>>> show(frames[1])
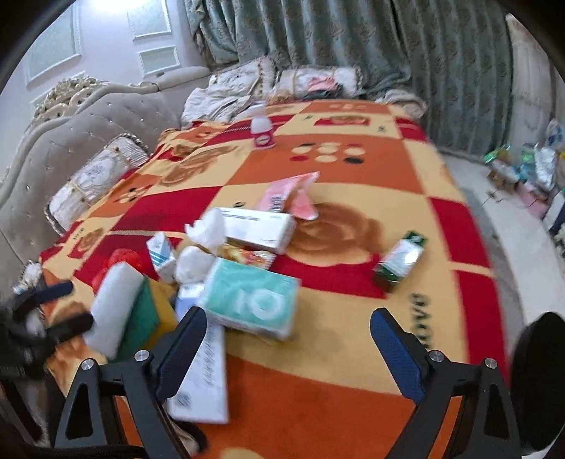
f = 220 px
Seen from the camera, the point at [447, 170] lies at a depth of 0.314 m.
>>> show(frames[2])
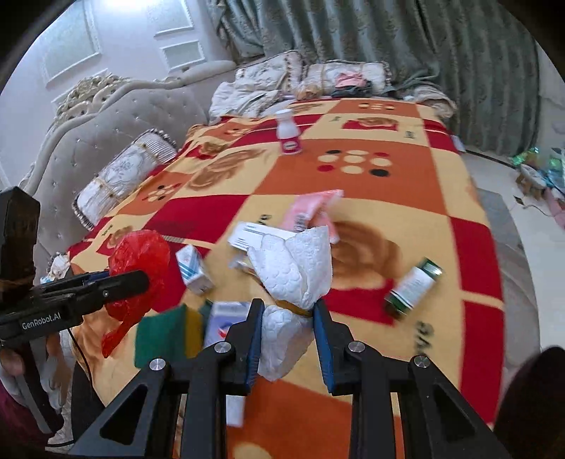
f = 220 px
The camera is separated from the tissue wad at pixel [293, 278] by 0.102 m.
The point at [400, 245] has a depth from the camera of 0.241 m.
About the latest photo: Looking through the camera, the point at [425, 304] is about 0.186 m away.
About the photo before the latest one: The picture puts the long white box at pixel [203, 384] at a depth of 0.132 m.
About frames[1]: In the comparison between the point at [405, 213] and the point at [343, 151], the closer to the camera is the point at [405, 213].
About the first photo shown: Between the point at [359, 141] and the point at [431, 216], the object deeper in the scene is the point at [359, 141].
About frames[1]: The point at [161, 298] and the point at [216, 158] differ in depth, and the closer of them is the point at [161, 298].
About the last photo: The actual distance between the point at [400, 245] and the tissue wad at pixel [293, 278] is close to 0.198 m.
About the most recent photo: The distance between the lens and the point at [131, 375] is 0.198 m.
